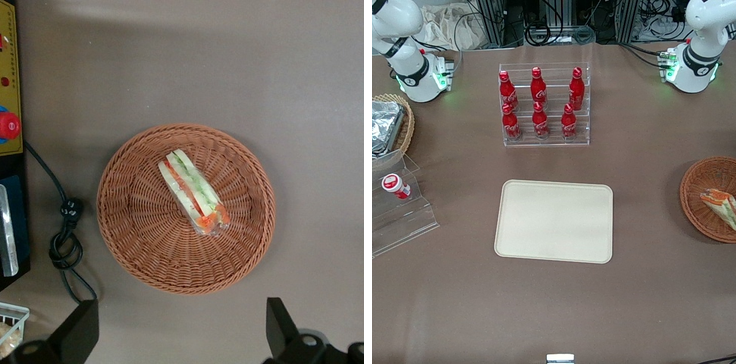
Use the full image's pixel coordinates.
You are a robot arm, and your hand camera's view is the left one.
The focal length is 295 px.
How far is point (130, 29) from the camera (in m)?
0.48
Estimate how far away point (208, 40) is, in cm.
47.4
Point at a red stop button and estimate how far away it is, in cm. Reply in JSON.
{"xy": [8, 126], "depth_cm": 45.9}
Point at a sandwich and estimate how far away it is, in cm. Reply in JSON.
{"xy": [194, 193], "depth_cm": 42.1}
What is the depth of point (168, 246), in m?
0.54
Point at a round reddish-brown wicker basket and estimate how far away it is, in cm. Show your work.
Location: (132, 228)
Opposite edges: (97, 209), (274, 209)
Size in pixels = 274 - 97 = 177 px
True size ~ 29.0 cm
Distance = focal length * true size / size in pixels = 295 * 29.0 / 177 = 48.3 cm
